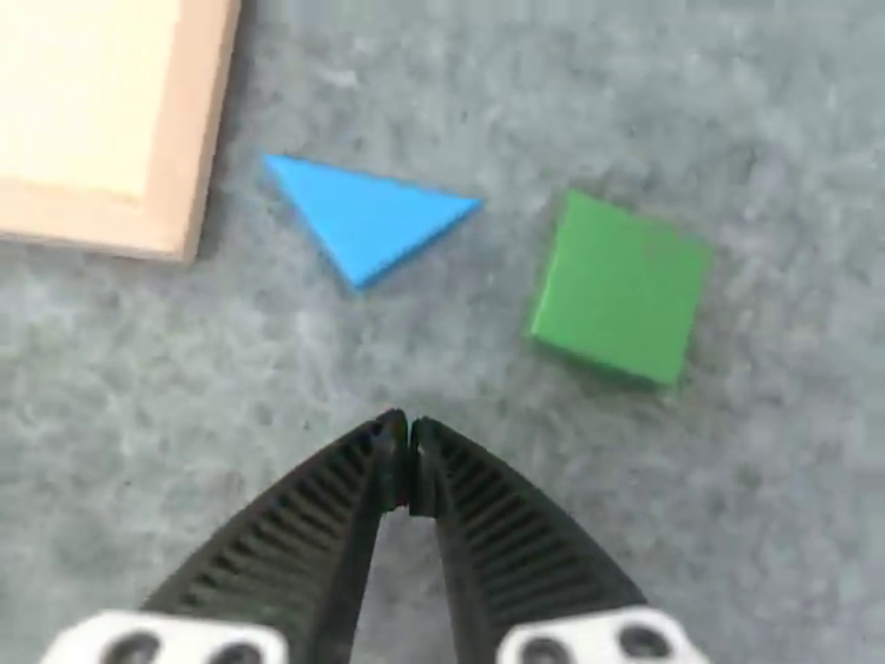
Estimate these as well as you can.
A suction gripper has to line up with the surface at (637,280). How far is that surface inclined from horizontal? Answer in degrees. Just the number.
0
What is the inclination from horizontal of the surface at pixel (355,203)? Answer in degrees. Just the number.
1
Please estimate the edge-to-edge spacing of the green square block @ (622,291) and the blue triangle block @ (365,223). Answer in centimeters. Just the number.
1.8
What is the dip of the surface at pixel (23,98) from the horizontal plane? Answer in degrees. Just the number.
1
